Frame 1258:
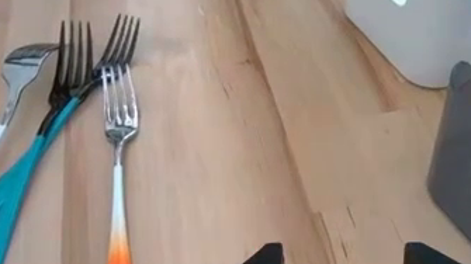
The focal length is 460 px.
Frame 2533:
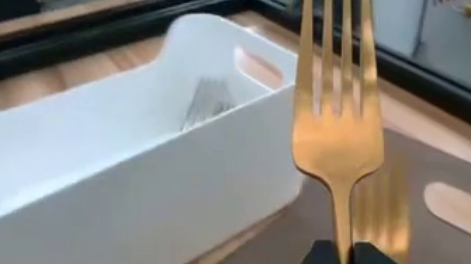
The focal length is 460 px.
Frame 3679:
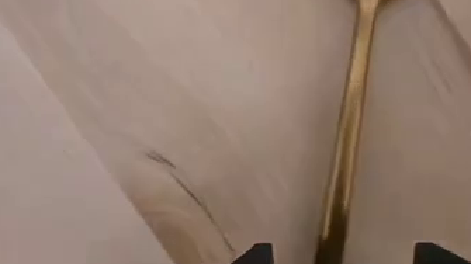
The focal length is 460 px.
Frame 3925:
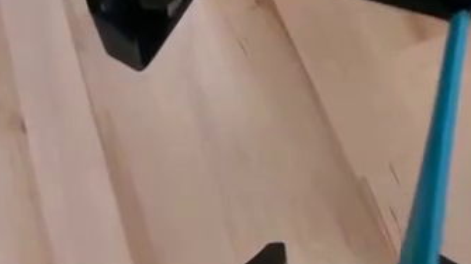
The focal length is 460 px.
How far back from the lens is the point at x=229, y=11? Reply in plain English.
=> Maybe 32.7 centimeters.
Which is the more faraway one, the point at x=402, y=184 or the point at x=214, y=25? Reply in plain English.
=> My answer is the point at x=214, y=25.
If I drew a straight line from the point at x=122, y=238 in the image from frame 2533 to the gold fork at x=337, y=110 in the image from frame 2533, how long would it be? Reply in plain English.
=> About 13.6 centimeters.
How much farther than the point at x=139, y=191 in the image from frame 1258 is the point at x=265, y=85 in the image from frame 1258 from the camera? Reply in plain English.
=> 5.4 centimeters farther.
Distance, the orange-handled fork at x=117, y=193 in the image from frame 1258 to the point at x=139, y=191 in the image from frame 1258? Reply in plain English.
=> I'd say 1.2 centimeters.
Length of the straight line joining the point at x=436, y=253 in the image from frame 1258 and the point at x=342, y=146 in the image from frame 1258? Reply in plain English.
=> They're about 20.0 centimeters apart.
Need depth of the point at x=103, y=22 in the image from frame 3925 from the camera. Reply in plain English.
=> Estimated at 15.8 centimeters.
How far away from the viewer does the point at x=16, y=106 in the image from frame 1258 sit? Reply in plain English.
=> Looks like 32.9 centimeters.
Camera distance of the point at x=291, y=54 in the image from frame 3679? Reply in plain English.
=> About 11.6 centimeters.
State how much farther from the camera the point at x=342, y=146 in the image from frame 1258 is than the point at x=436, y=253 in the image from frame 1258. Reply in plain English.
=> Roughly 19.8 centimeters.
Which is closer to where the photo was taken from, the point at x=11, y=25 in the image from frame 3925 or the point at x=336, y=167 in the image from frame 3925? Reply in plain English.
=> The point at x=336, y=167 in the image from frame 3925, I think.
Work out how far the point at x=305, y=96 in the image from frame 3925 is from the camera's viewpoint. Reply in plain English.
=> That's 28.7 centimeters.
